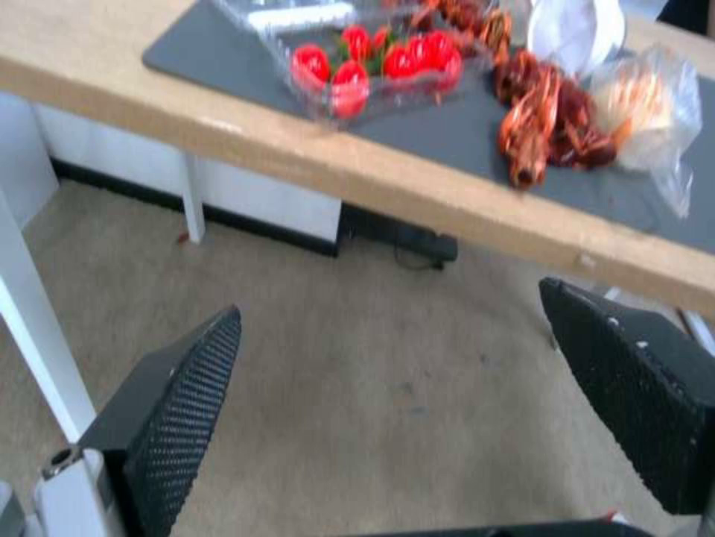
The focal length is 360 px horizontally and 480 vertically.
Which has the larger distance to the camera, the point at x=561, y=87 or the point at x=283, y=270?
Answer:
Probably the point at x=283, y=270.
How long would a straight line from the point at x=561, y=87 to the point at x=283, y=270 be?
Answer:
Looks like 0.88m.
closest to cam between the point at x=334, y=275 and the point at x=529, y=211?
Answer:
The point at x=529, y=211, it seems.
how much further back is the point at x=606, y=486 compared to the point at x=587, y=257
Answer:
Depth difference is 0.70m.
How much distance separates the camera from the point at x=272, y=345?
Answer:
0.96m, roughly.
